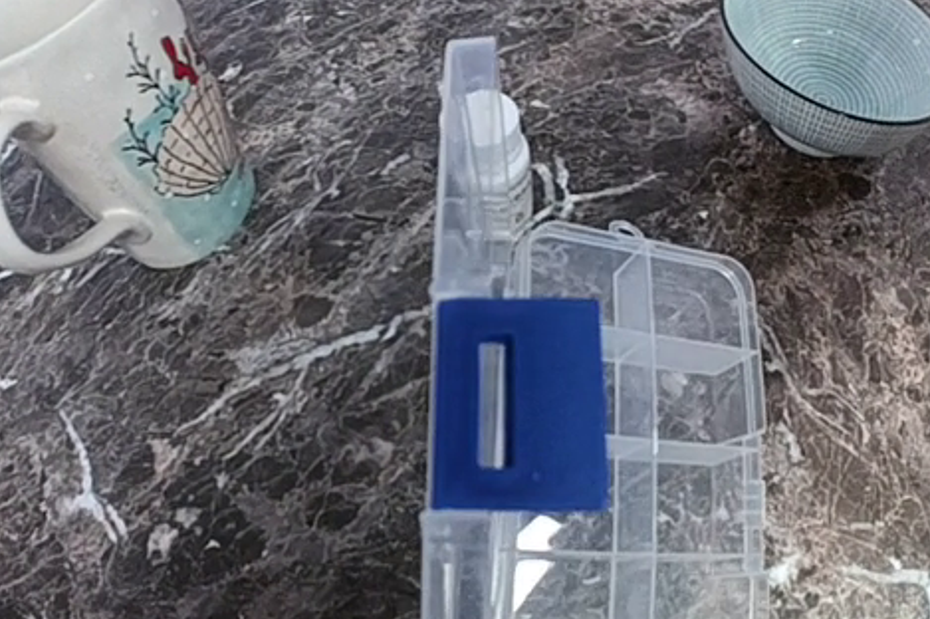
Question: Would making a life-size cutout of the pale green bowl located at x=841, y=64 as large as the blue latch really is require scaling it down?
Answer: Yes.

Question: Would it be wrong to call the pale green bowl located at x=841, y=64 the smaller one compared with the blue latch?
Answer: Yes.

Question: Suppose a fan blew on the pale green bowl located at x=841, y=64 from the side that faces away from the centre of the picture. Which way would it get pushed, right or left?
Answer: Left.

